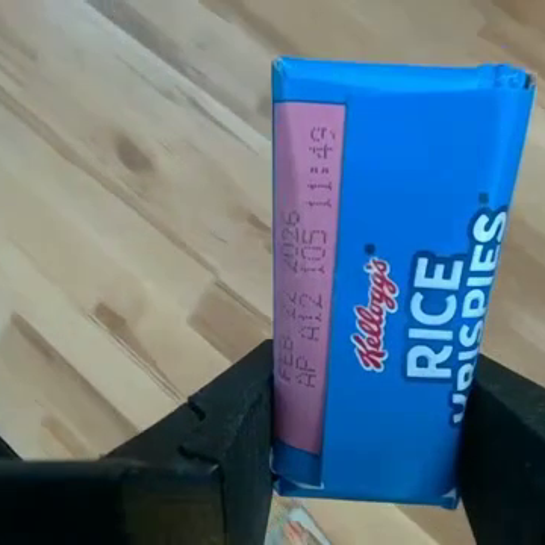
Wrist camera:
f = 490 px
1. For my lab report, what is the width of the blue cereal box?
1) 5 cm 2) 3 cm
2
2. How long would the blue cereal box be if I held it up to a ruler?
1) 5 cm 2) 7 cm 3) 10 cm 4) 14 cm
2
3. How far away from the viewer does the blue cereal box sit?
1) 7 cm 2) 12 cm
1
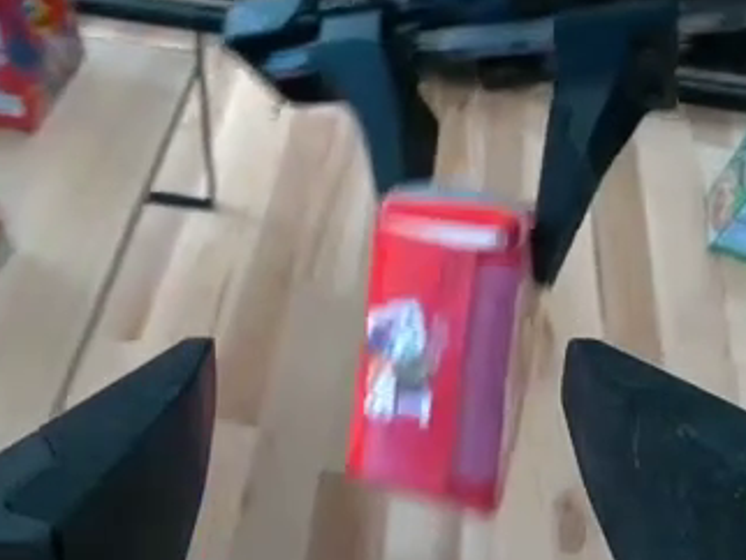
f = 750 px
4. For my lab report, what is the width of the red box at (452,258) (centimeters)? Round it.
4 cm
5. How long would the red box at (452,258) be if I held it up to a ruler?
1) 7 cm 2) 12 cm 3) 21 cm
1
6. How far away from the viewer does the red box at (452,258) sit?
1) 5 cm 2) 18 cm 3) 12 cm 4) 8 cm
2
